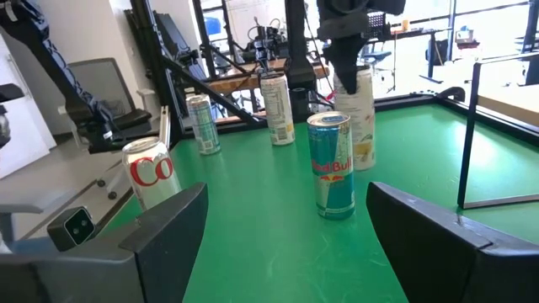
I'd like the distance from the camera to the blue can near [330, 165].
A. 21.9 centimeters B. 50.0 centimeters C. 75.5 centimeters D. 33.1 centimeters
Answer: D
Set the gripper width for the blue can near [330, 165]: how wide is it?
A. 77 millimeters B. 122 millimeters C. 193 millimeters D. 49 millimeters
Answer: D
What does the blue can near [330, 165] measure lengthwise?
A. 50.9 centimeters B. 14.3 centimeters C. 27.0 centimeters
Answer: B
